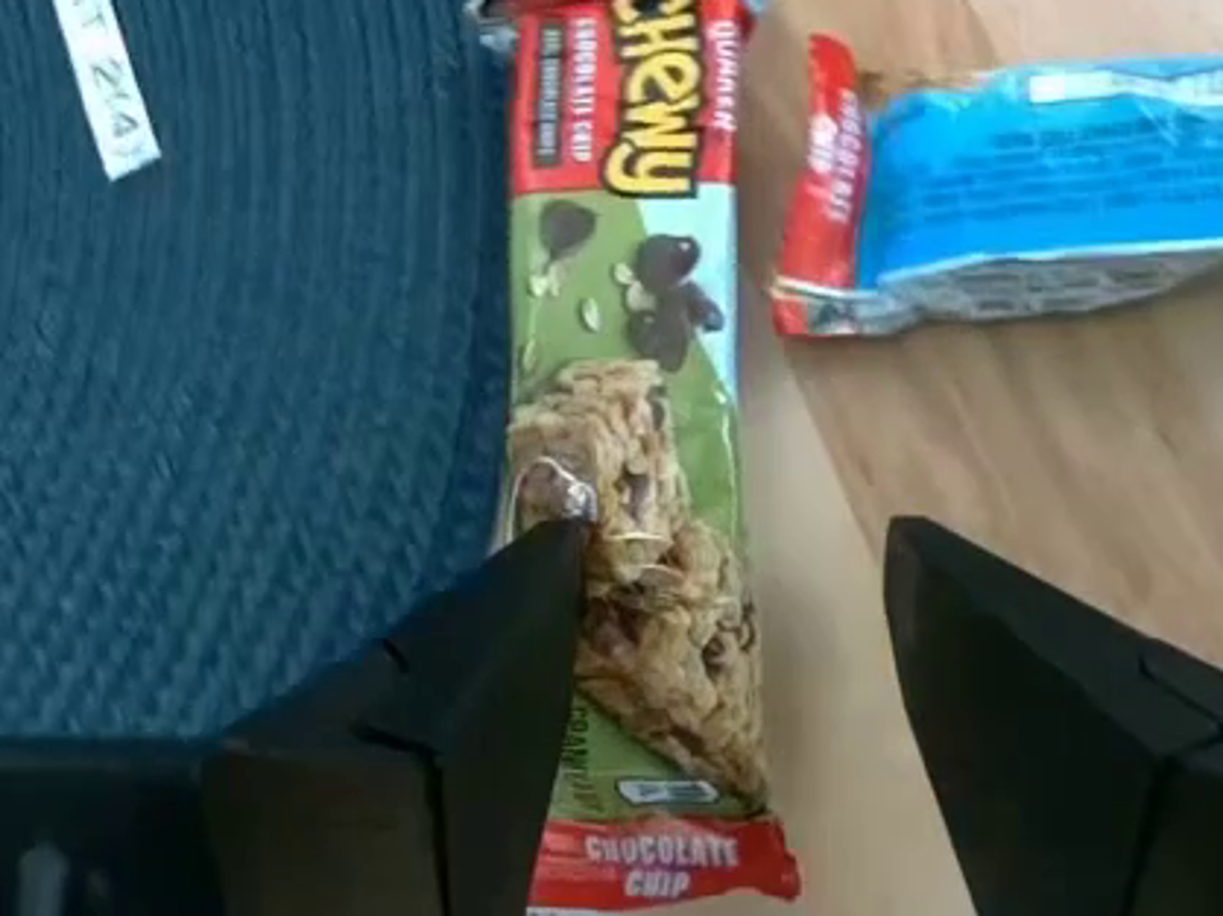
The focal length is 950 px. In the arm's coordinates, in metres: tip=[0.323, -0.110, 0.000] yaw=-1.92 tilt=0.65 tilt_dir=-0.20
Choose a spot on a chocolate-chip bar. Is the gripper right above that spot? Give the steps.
Chocolate-chip bar: pixel (630, 422)
Where the gripper would land: (738, 566)
Gap right in the picture ≈ -0.012 m
Gap up in the picture ≈ 0.017 m
Picture right, in the arm's axes = (cos(yaw), sin(yaw)) = (cos(-1.92), sin(-1.92)) = (-0.342, -0.940)
Picture up, in the arm's axes = (-sin(yaw), cos(yaw)) = (0.940, -0.342)
Move = gap right × picture right + gap up × picture up = -0.012 × (-0.342, -0.940) + 0.017 × (0.940, -0.342) = (0.020, 0.005) m
New position = tip + move = (0.323, -0.110) + (0.020, 0.005) = (0.343, -0.105) m
Distance to move = √(0.020² + 0.005²) = 0.021 m
Lined up (within 0.02 m)? 0.021 ≥ 0.02, so no
